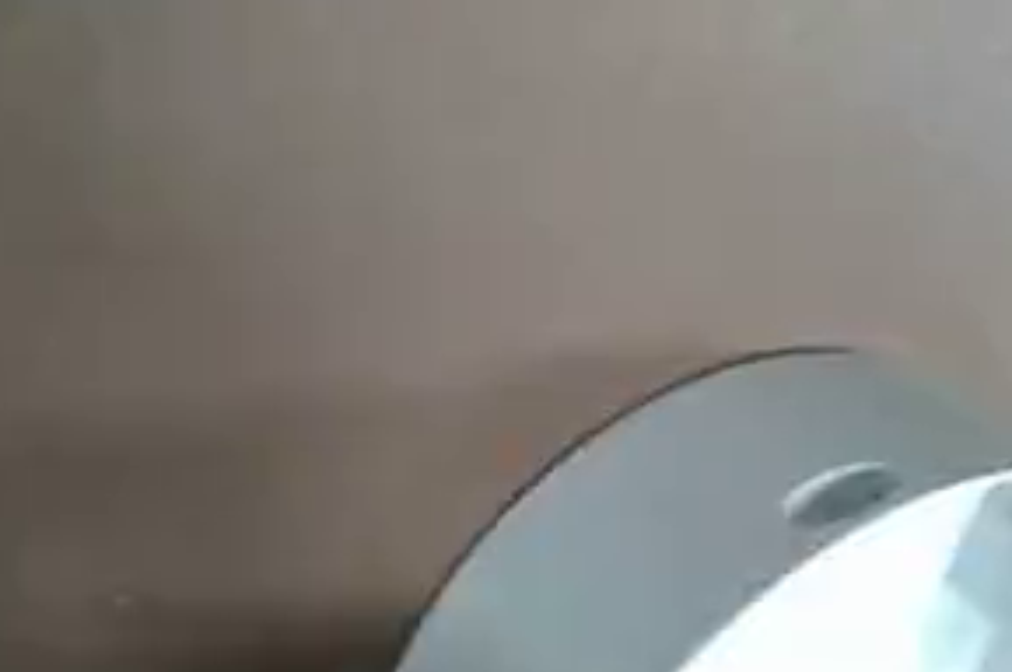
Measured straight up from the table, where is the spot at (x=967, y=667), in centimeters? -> 2.7 centimeters
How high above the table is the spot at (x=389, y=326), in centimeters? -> 0.0 centimeters
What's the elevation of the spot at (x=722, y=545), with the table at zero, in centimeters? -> 2.7 centimeters
